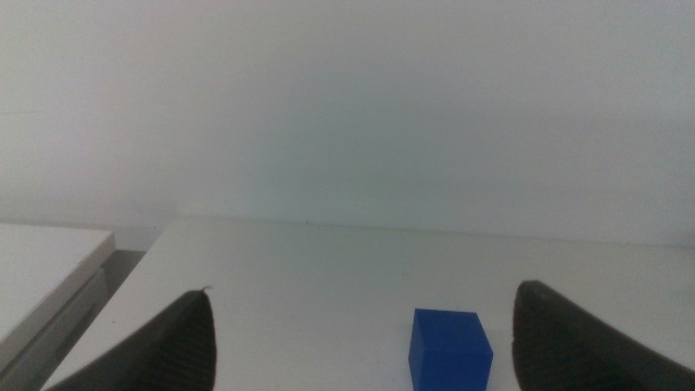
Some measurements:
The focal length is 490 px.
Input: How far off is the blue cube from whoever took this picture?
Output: 34.8 cm
